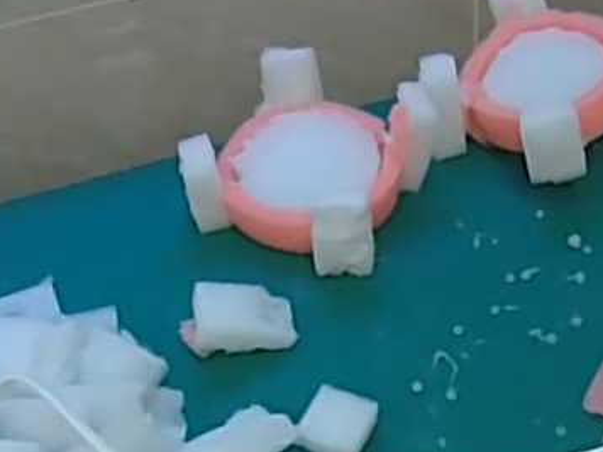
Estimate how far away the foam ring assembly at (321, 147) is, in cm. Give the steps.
Edge pixels: (181, 141), (390, 215)
Actual size ~ 12.5 cm
Size in the image = sqrt((390 - 181)**2 + (215 - 141)**2) = 222 px
Focal length ~ 1030 px
Distance from the camera = focal length * actual size / size in the image = 1030 * 12.5 / 222 = 58.0 cm
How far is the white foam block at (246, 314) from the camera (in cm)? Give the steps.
Edge pixels: (179, 330), (294, 319)
Actual size ~ 5.7 cm
Size in the image = sqrt((294 - 179)**2 + (330 - 319)**2) = 116 px
Distance from the camera = focal length * actual size / size in the image = 1030 * 5.7 / 116 = 50.6 cm
